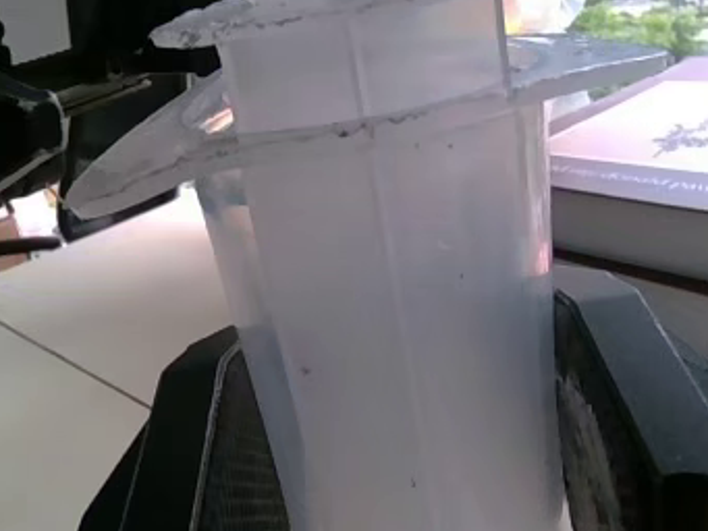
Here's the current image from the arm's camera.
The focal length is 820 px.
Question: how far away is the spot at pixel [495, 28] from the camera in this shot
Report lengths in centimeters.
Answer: Its depth is about 7.4 centimeters.

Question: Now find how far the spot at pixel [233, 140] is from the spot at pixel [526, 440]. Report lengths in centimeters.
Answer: My estimate is 4.3 centimeters.

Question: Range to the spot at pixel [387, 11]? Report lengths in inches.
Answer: The camera is 2.8 inches from the spot at pixel [387, 11].

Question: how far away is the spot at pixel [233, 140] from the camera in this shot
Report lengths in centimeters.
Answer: 7.6 centimeters or so.

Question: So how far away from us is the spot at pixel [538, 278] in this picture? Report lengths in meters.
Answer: It's 0.083 meters away.

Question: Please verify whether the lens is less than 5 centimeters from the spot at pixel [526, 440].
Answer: No

